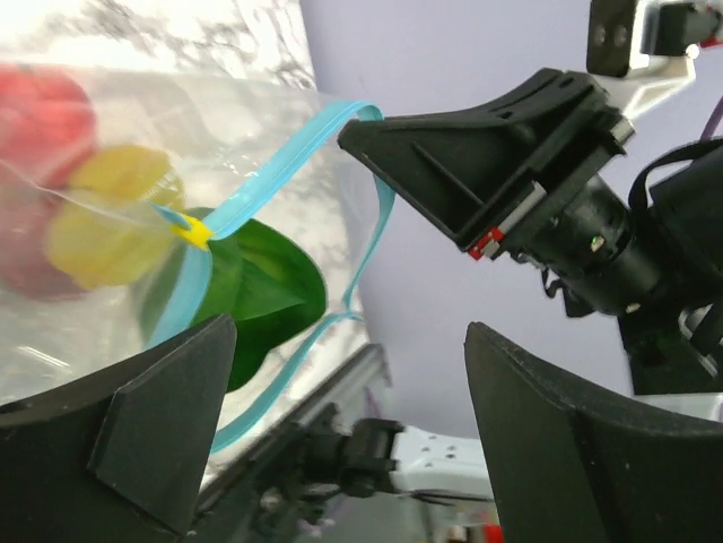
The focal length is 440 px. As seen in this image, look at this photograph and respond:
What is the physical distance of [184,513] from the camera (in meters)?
0.11

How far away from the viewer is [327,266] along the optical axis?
0.73 metres

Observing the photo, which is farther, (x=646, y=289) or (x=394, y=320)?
(x=394, y=320)

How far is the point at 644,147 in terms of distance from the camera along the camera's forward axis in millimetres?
582

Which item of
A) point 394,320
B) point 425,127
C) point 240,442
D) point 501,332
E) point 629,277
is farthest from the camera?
point 394,320

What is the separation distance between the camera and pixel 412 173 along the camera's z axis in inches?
9.00

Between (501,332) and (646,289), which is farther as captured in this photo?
(501,332)

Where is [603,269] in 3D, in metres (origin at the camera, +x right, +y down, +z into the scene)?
(0.136, -0.004, 0.250)

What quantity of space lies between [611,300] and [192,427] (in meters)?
0.24

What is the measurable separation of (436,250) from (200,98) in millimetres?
450

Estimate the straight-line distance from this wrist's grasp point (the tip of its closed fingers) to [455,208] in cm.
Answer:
11.5

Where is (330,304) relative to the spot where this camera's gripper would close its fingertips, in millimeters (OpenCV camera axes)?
(-50, 27, 580)

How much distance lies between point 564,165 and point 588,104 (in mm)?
30

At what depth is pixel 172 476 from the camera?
0.10 m

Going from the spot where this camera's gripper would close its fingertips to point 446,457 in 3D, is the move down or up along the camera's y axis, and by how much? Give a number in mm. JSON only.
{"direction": "down", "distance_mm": 188}

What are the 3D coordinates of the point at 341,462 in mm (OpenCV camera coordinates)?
(-28, 230, 548)

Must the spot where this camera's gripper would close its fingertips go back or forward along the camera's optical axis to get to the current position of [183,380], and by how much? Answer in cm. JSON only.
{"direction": "back", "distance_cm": 4.1}

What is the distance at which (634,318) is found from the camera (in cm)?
27.3

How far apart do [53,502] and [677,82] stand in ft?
0.92

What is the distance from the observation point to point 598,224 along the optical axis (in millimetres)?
235

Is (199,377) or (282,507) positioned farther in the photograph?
(282,507)

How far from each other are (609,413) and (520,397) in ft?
0.08

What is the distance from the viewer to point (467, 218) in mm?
234

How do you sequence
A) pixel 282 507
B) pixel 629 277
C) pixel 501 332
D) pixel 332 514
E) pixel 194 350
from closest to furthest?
pixel 194 350 < pixel 629 277 < pixel 282 507 < pixel 332 514 < pixel 501 332

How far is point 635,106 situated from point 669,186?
0.05m

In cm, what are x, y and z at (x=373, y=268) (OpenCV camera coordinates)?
(1.7, -1.6, 83.9)

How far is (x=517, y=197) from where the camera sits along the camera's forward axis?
0.722ft
